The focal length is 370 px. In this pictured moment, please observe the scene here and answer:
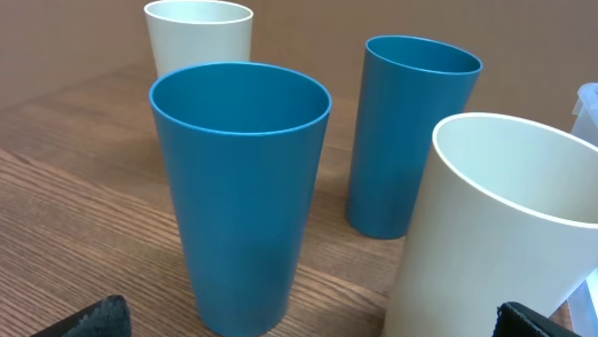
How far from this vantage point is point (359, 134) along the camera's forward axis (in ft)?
1.052

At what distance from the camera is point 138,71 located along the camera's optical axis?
63.8 centimetres

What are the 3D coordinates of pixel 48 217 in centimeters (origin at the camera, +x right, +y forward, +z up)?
(-22.3, 33.9, -4.4)

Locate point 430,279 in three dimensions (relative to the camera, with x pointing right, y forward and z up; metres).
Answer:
(0.063, 0.174, -0.053)

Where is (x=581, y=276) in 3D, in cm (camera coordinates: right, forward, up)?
(11.6, 14.4, -4.4)

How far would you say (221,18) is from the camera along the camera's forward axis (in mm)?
365

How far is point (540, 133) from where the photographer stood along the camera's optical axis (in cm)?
19.0

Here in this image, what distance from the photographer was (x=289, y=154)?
0.168 m

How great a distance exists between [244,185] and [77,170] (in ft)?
1.017

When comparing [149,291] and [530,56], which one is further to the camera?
[530,56]

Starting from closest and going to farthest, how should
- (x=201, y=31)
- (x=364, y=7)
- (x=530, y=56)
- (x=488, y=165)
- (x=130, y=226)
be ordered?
(x=488, y=165) < (x=201, y=31) < (x=130, y=226) < (x=530, y=56) < (x=364, y=7)

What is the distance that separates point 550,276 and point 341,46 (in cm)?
50.7

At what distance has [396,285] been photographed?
209mm

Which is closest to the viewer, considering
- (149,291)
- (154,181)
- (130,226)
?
(149,291)

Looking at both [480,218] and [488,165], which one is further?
[488,165]

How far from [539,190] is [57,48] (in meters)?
0.601

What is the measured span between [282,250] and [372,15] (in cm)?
44.8

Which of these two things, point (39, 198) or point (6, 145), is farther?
point (6, 145)

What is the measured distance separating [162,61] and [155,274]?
0.185 meters

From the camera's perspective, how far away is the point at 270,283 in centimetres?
22.4

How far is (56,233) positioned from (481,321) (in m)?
0.333

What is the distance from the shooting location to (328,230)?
35.3cm

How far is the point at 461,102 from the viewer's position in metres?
0.271
